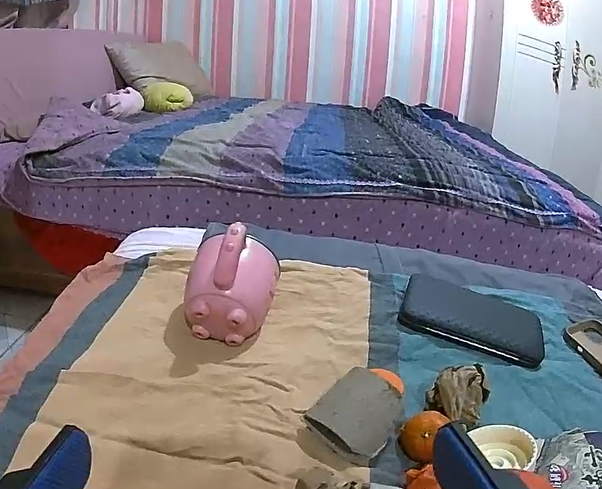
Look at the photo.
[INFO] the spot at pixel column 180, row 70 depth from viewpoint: 96 in
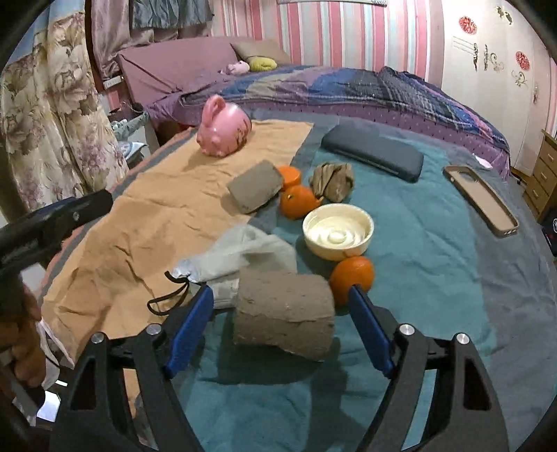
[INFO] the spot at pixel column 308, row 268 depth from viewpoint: 7 in
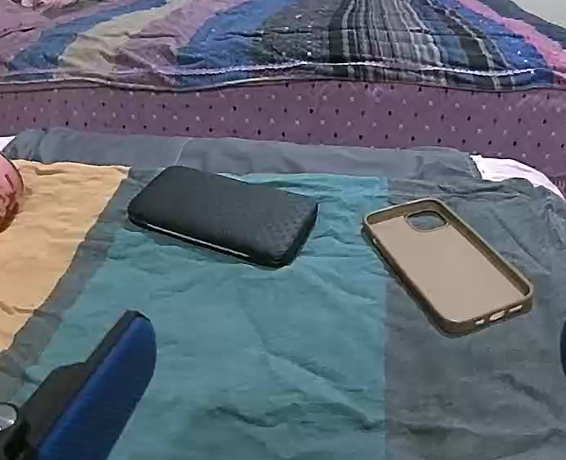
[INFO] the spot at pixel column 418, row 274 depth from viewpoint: 14 in
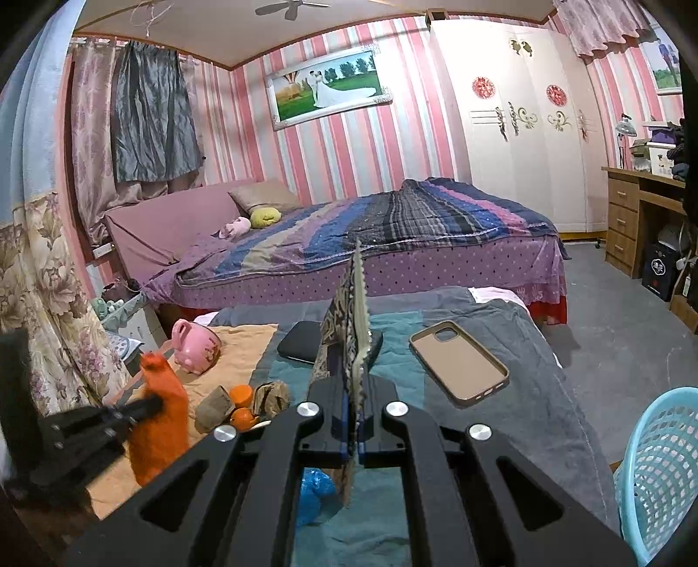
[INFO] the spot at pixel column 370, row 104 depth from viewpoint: 91 in
